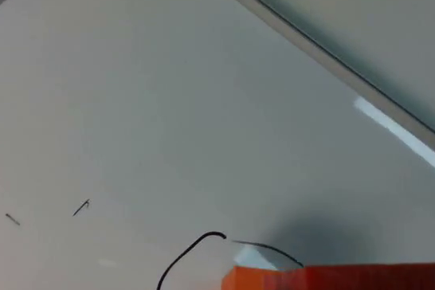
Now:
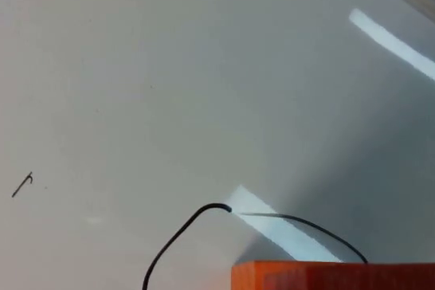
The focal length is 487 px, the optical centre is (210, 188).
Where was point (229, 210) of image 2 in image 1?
[224, 237]
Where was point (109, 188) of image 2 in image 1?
[140, 215]
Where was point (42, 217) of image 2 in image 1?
[92, 232]
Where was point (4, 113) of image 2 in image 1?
[73, 158]
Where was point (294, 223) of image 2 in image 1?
[269, 250]
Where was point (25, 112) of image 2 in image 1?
[87, 159]
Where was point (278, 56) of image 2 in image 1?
[266, 132]
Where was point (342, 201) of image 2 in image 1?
[306, 238]
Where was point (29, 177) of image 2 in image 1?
[87, 202]
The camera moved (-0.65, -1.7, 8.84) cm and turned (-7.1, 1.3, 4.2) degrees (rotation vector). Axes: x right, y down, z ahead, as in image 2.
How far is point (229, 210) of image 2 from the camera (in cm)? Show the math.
In image 1: (224, 237)
Lens distortion: small
With the camera's turn undone = (224, 237) rotated by (7.1, -1.3, -4.2) degrees = (214, 176)
Shift in y = 176 − 210 = -34 px
Pixels from centre = 176 − 188 = -12 px
Depth = (focal length × move down − pixels from centre × move ahead) ÷ shift = (487 × (-1.7) − (-12) × 8.84) ÷ (-34) = (-827.9 − (-106.08)) ÷ (-34) = -721.82 ÷ (-34) = 21.2 cm
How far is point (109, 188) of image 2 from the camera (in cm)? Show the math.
In image 1: (140, 215)
Lens distortion: small
With the camera's turn undone = (140, 215) rotated by (7.1, -1.3, -4.2) degrees = (129, 160)
Shift in y = 160 − 188 = -28 px
Pixels from centre = 160 − 188 = -28 px
Depth = (focal length × move down − pixels from centre × move ahead) ÷ shift = (487 × (-1.7) − (-28) × 8.84) ÷ (-28) = (-827.9 − (-247.52)) ÷ (-28) = -580.38 ÷ (-28) = 20.7 cm
